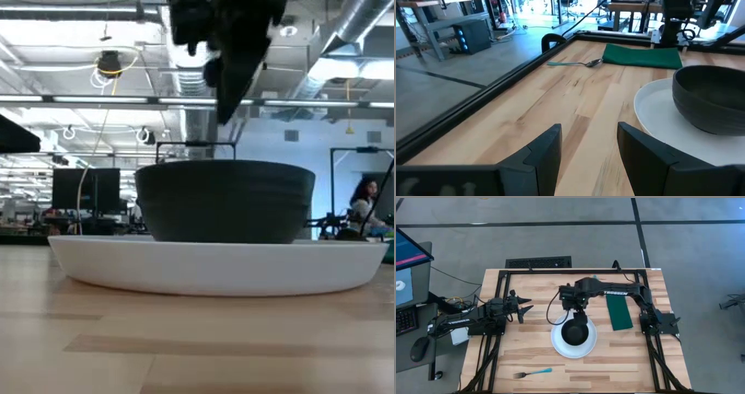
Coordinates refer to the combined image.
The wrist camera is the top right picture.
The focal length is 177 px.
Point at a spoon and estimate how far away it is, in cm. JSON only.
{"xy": [579, 63], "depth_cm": 54.8}
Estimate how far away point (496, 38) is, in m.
3.806
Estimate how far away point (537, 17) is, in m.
5.156
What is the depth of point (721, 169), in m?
0.039
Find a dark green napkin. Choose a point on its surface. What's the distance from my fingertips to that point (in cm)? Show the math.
Where the fingertips would meet: at (588, 130), depth ≈ 11.0 cm
Dark green napkin: at (641, 56), depth ≈ 55.9 cm
Forward = object depth - fingertip depth = 55.9 - 11.0 = 44.9 cm
Right of the fingertips ≈ 21.0 cm
Down from the fingertips ≈ -15.7 cm
Straight-line distance = √(forward² + right² + down²) = √(44.9² + 21.0² + (-15.7)²) = 52.0 cm
